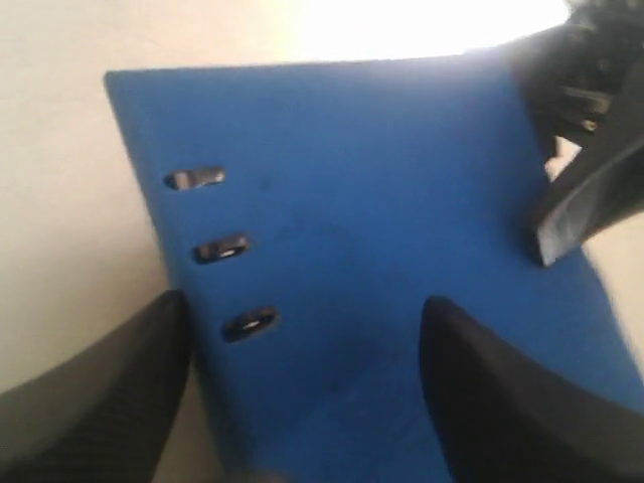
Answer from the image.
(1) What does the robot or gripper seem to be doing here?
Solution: It seems to be reaching for or handling a flat blue object that looks like a binder or folder.
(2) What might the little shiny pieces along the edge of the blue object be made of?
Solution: They look like they are made of metal.
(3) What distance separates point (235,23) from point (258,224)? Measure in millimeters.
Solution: 173 mm
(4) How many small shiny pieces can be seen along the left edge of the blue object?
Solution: Three.
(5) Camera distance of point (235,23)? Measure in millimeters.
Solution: 266 mm
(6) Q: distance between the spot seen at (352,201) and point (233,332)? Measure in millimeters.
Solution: 54 mm
